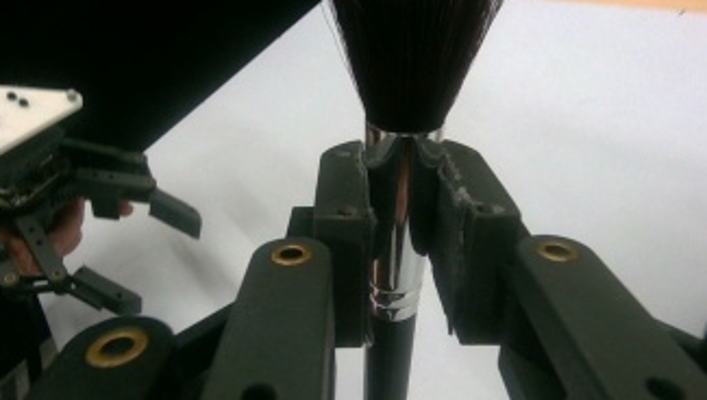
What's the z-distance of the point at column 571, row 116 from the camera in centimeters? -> 31.9 cm
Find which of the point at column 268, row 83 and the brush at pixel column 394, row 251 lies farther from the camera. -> the point at column 268, row 83
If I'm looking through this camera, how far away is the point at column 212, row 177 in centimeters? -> 44.7 cm
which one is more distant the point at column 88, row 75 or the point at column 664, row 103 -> the point at column 88, row 75
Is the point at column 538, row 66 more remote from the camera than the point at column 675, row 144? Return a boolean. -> true
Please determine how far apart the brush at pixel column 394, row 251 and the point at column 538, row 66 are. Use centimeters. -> 31.9 cm
